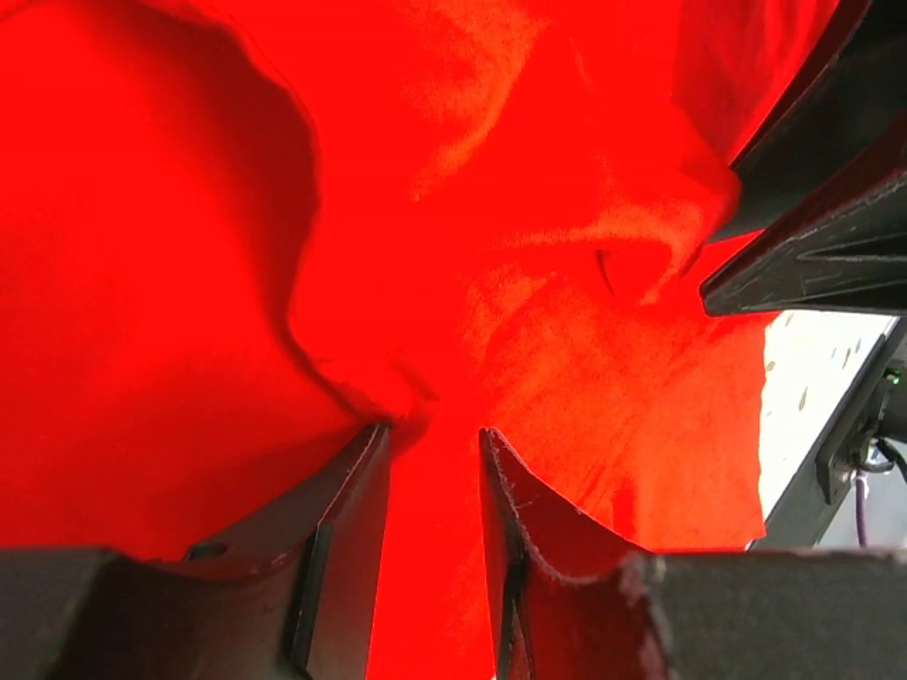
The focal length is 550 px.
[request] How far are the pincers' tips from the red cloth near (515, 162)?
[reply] 7.8 centimetres
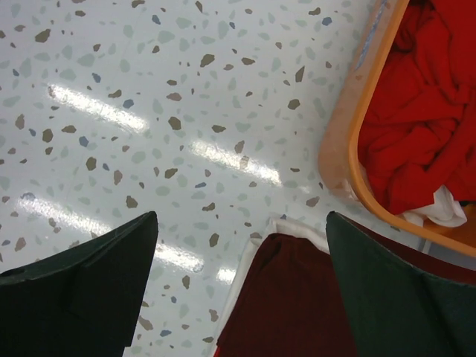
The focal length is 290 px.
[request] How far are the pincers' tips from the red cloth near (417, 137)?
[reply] 28.1 centimetres
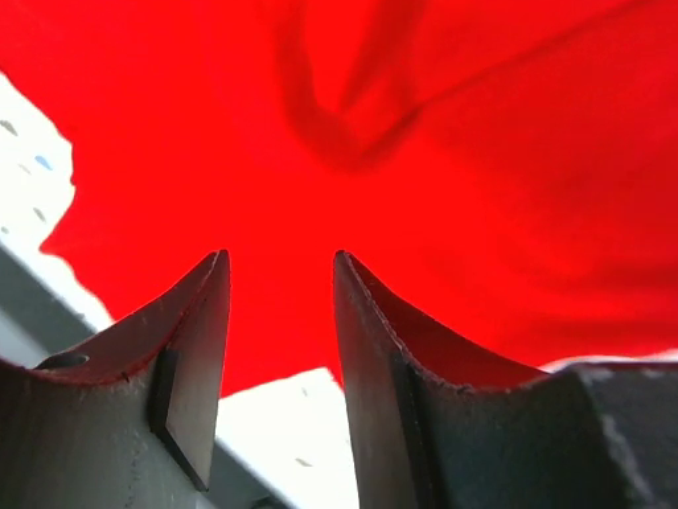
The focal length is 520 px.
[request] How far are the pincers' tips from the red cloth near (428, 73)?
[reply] 7.4 centimetres
